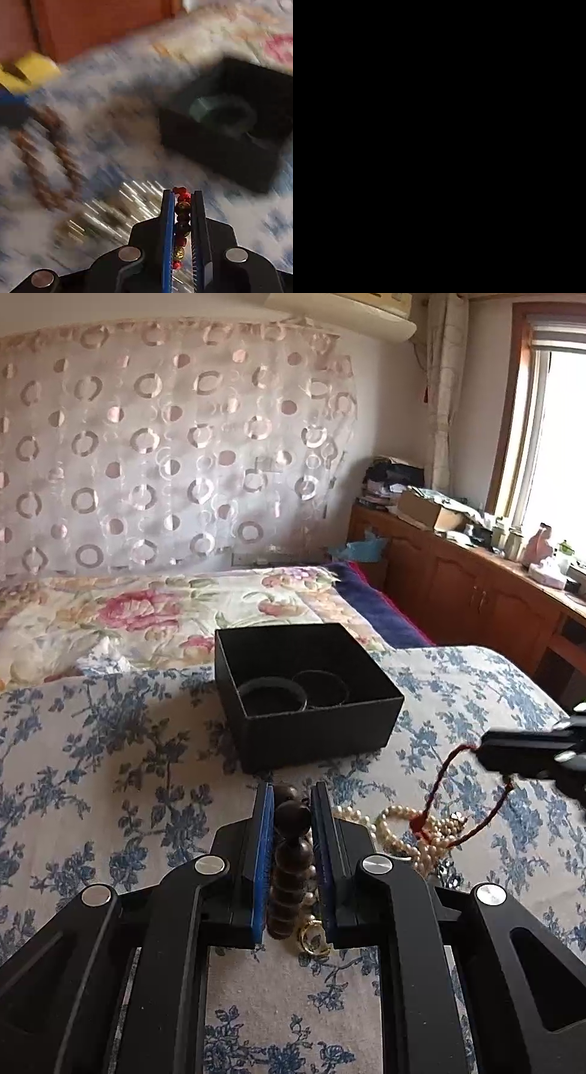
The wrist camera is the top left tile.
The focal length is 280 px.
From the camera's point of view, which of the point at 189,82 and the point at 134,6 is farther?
the point at 134,6

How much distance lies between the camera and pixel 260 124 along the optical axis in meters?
0.289

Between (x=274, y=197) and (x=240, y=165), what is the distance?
47 mm

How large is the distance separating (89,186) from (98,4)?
0.966 metres

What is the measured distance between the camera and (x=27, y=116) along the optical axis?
0.165 metres

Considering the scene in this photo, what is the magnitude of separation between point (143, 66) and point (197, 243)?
14.88 inches

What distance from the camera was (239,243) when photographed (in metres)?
0.207

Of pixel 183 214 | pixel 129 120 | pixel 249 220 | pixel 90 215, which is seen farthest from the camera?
pixel 129 120

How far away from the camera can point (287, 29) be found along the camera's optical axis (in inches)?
44.62

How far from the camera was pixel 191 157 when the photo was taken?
0.881ft

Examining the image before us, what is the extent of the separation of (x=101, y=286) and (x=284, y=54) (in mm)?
1139

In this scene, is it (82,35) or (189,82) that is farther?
(82,35)

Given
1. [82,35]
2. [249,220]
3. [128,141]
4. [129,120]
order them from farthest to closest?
[82,35]
[129,120]
[128,141]
[249,220]

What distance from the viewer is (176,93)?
0.899ft

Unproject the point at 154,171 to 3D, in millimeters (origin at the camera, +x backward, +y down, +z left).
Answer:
(-276, 25, -8)

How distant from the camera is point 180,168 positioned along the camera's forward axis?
273mm

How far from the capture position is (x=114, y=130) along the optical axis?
329 millimetres

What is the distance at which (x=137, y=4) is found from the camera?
117.3 cm

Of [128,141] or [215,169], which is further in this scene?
[128,141]

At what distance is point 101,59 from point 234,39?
0.844 meters

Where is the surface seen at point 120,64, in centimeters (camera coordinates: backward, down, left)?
(-45.1, -13.6, 4.6)

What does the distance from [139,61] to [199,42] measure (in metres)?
0.696

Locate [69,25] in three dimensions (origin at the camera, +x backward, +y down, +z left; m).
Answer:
(-0.955, -0.447, 0.300)
